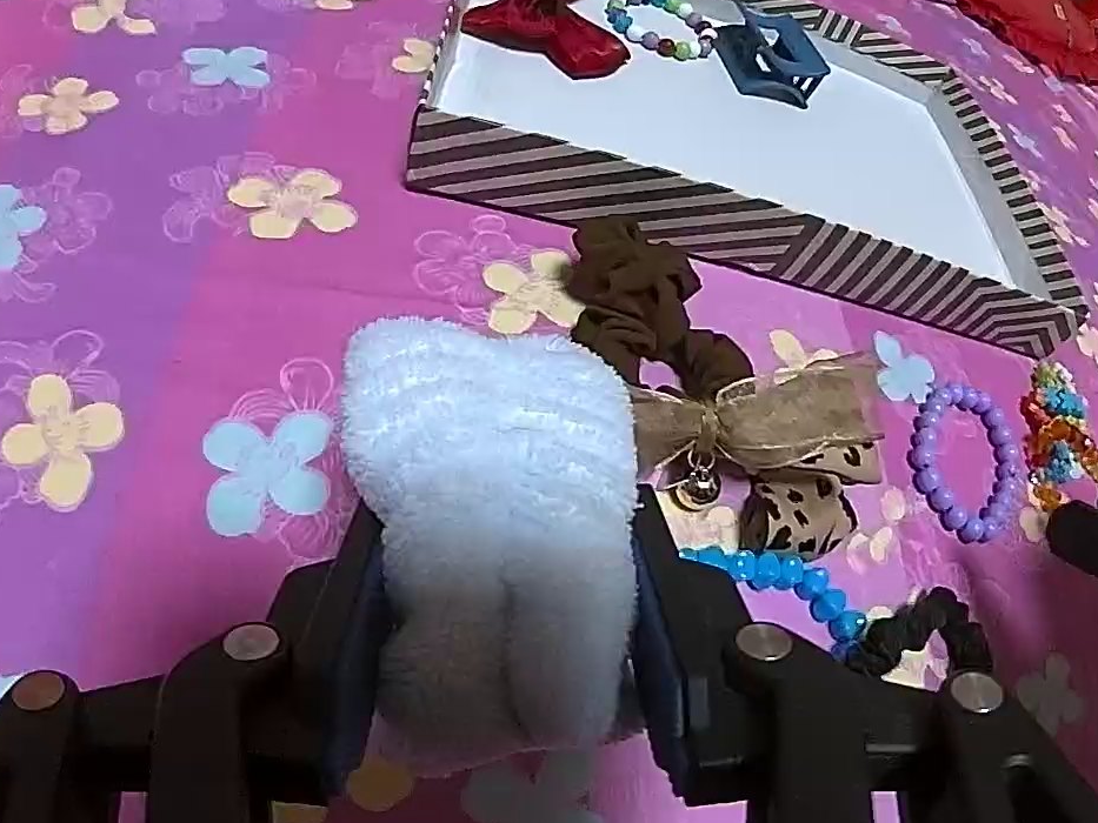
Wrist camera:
For the fluffy white scrunchie at pixel <487, 452>, the width is 4 centimetres.
Looking at the fluffy white scrunchie at pixel <487, 452> and the pink flowered bedspread at pixel <4, 409>, the one further back is the pink flowered bedspread.
